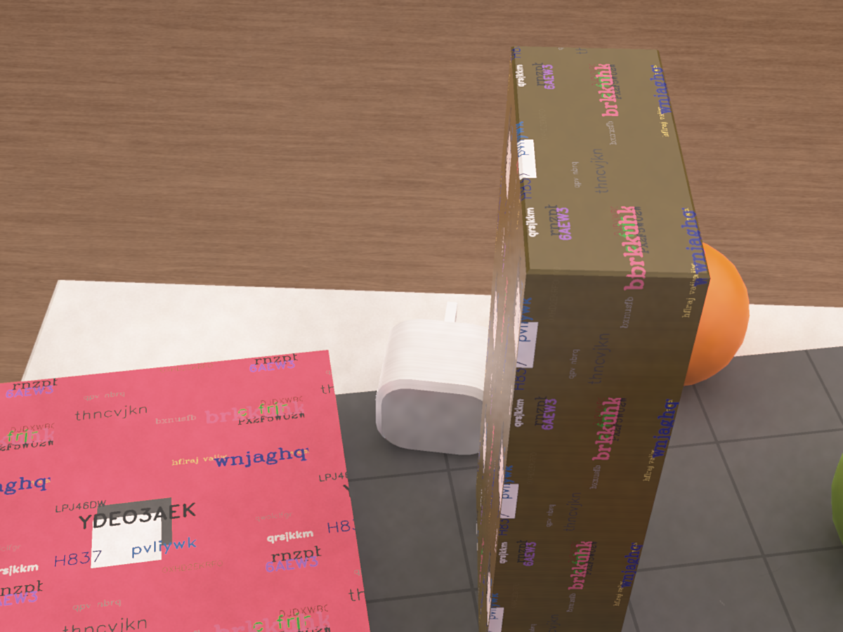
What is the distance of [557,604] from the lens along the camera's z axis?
1.136ft

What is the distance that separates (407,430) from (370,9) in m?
2.02

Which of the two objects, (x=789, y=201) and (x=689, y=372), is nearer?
(x=689, y=372)

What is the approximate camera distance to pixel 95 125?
207.3 cm

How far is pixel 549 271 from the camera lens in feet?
0.84

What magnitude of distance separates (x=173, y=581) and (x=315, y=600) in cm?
4.7

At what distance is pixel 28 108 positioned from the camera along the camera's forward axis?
210.5 cm

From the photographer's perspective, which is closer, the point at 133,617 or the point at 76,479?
the point at 133,617

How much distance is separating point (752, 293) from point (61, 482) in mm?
1518

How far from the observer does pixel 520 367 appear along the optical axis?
10.88 inches

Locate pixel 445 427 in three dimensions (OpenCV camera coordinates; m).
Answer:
(0.009, 0.042, 0.452)

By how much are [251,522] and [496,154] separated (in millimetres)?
1674

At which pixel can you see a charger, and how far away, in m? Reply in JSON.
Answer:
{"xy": [433, 385], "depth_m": 0.439}

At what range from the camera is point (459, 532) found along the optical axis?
0.44 m

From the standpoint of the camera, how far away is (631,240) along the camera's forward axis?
0.863 feet

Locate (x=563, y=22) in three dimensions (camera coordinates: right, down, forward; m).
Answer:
(0.276, -0.573, 2.341)

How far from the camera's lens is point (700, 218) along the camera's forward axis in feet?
6.30
